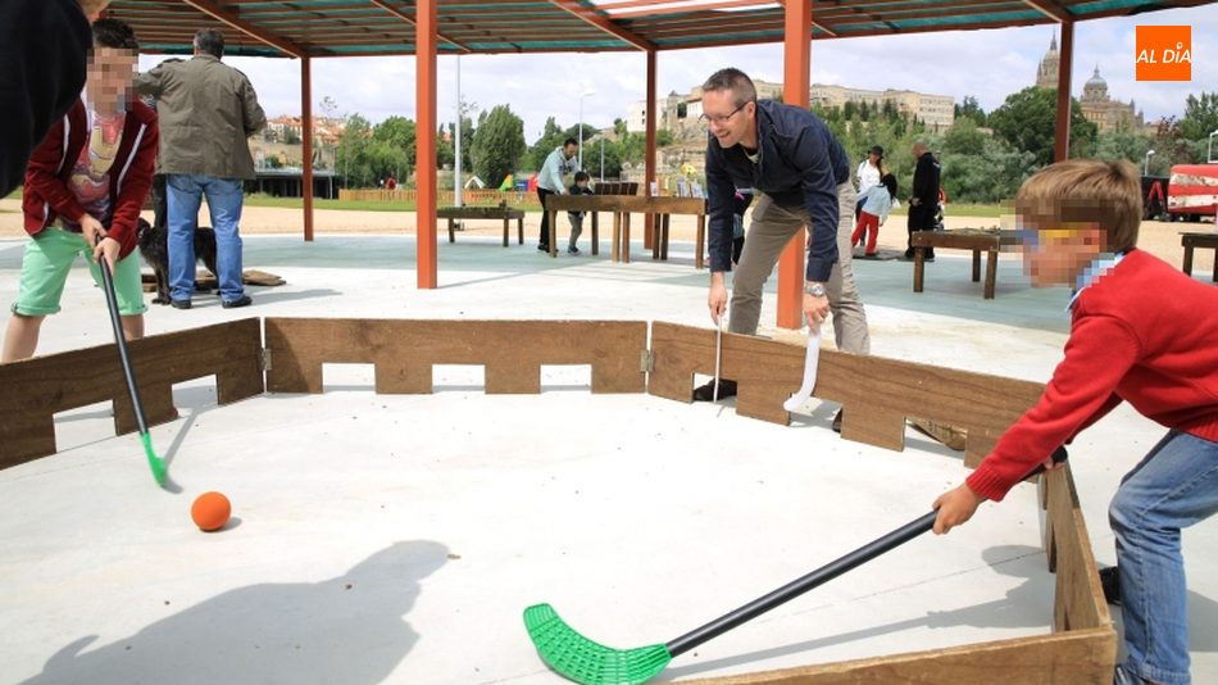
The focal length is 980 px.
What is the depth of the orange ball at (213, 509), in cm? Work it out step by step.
Edge pixels: (190, 511), (231, 511)
Actual size ≈ 13.9 cm
Apparent size = 231 − 190 = 41 px
Depth = focal length × actual size / apparent size = 980 × 13.9 / 41 = 332.2 cm
